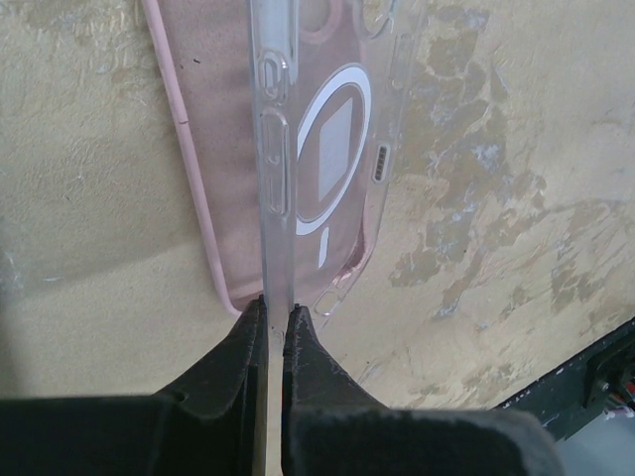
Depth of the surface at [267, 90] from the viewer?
15.2 centimeters
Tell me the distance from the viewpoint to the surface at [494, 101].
22.7 centimeters
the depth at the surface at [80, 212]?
14.7 centimeters
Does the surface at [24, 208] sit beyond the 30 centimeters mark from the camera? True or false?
false
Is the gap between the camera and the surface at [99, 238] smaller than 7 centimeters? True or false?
false
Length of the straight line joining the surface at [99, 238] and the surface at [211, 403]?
11.1 centimeters
